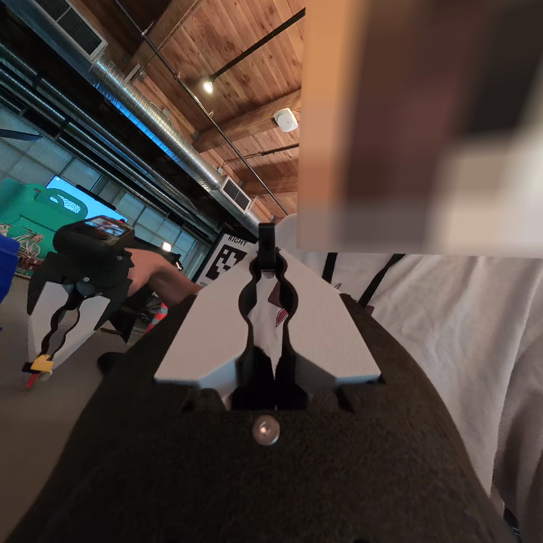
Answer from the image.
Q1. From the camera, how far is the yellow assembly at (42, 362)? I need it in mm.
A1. about 241 mm

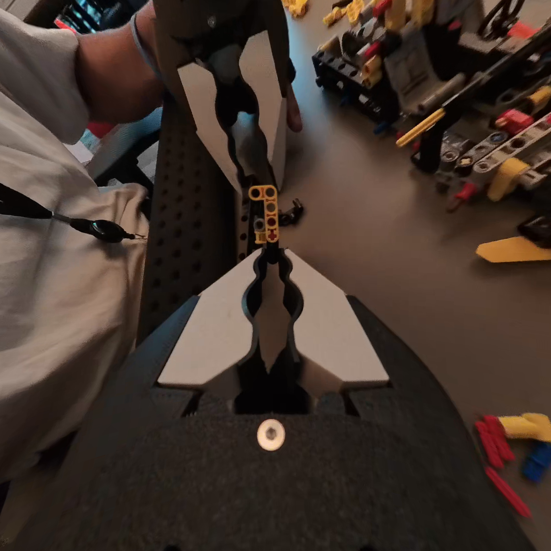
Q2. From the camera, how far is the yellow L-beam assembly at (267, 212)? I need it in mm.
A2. about 127 mm

